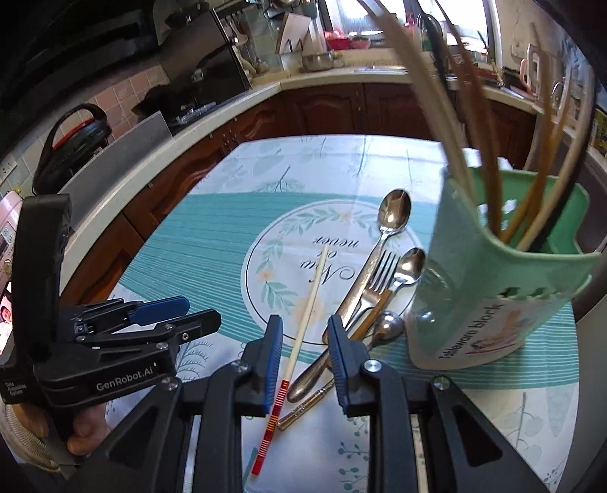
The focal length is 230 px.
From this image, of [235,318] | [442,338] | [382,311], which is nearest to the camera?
[442,338]

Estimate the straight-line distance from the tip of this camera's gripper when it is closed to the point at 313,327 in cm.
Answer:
8.0

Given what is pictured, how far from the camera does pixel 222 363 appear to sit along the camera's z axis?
19.7 centimetres

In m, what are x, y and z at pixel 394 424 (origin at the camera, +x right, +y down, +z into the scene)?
(0.026, 0.047, 0.051)

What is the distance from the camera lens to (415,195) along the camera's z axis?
0.293 metres

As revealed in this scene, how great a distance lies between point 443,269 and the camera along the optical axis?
10.7cm

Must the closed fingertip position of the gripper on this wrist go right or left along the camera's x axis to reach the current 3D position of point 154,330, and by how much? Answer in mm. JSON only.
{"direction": "left", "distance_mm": 96}

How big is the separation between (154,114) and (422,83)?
615mm

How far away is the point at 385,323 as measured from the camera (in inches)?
7.41

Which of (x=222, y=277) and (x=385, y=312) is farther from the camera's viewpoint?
(x=222, y=277)

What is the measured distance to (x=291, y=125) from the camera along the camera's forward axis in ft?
3.052

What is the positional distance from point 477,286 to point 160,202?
584 millimetres

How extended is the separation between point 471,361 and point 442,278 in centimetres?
9.1

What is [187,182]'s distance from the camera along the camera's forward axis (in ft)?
1.738

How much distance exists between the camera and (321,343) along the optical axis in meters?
0.194

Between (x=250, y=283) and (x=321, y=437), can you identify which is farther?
(x=250, y=283)

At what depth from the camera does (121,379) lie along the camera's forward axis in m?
0.076

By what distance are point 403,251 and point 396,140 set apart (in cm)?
31.3

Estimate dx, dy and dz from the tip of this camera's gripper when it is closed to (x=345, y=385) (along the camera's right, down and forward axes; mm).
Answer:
(14, 8, -54)

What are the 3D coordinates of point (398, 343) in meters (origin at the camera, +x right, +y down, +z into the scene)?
(0.080, 0.070, 0.178)

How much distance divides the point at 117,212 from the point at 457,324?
1.774ft

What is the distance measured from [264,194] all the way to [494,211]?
0.341 m

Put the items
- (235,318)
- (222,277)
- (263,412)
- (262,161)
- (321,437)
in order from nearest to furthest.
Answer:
(263,412), (321,437), (235,318), (222,277), (262,161)

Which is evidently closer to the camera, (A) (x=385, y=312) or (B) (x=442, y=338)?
(B) (x=442, y=338)

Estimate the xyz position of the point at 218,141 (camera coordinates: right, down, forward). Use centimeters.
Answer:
(-25.0, -35.2, 58.6)

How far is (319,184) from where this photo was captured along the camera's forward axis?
35.1cm

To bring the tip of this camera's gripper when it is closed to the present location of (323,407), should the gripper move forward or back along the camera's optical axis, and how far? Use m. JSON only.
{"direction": "forward", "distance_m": 0.028}
